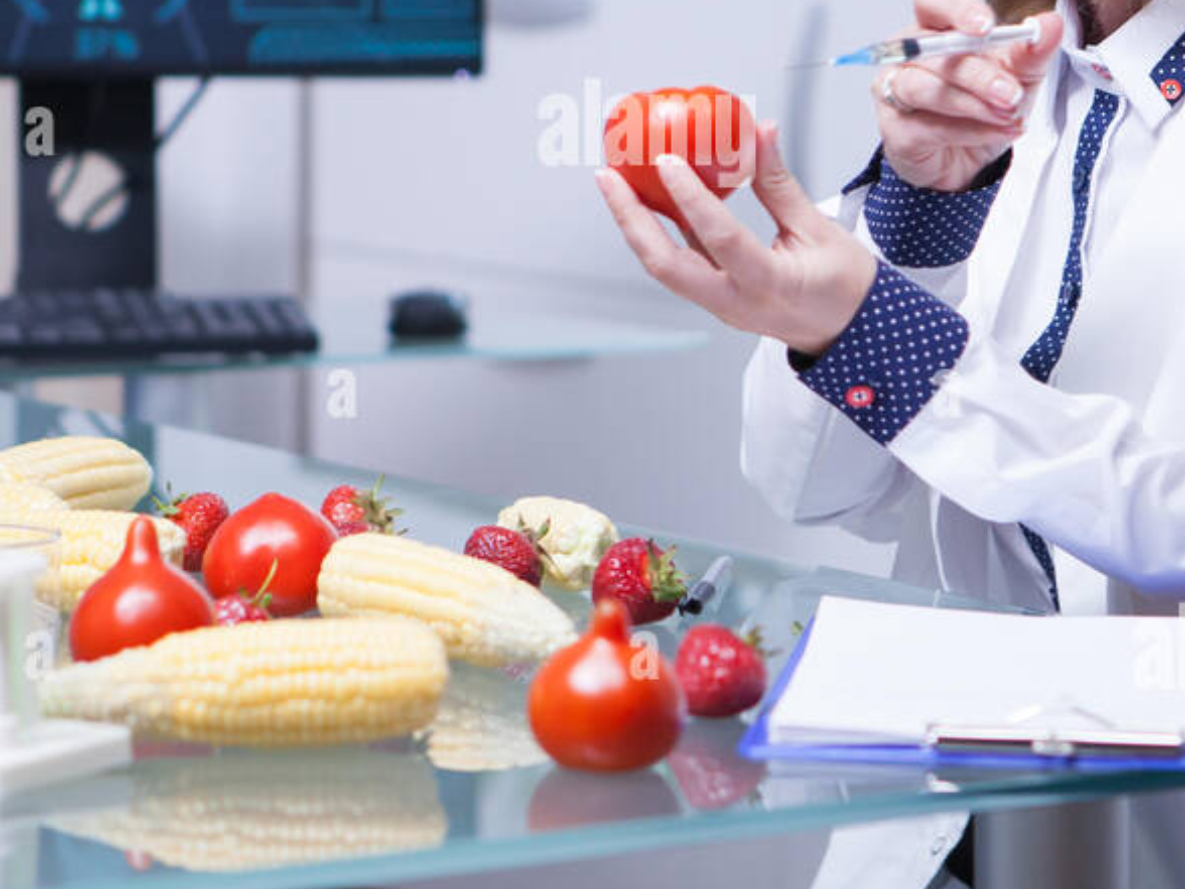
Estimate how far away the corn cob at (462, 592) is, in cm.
133.2
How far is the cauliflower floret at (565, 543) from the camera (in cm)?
149.9
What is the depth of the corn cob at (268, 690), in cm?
119.2
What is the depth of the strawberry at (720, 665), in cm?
124.5
